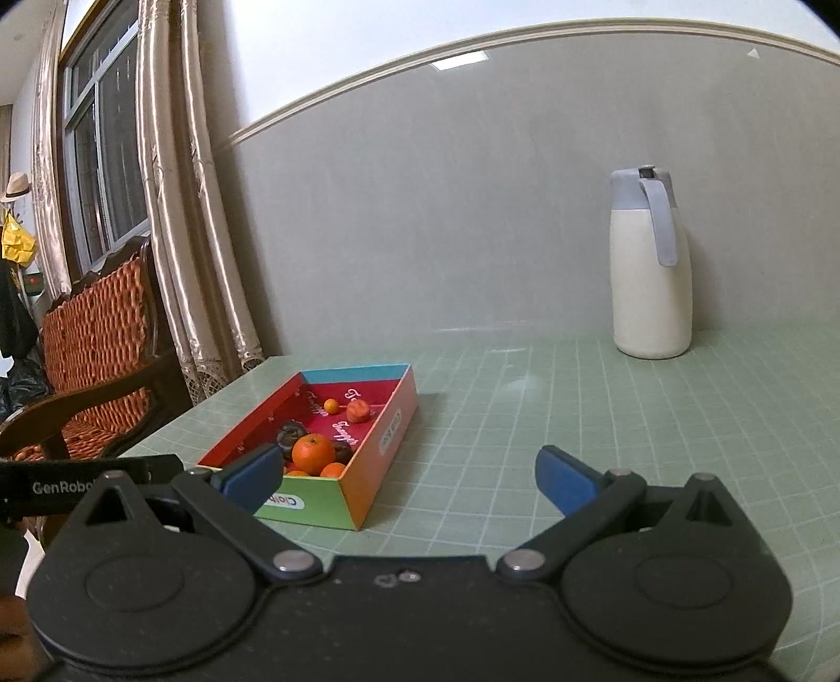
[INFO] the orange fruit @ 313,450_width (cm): 4
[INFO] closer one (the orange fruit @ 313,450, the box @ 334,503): box
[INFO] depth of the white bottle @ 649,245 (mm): 414
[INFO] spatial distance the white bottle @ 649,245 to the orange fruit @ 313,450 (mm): 458
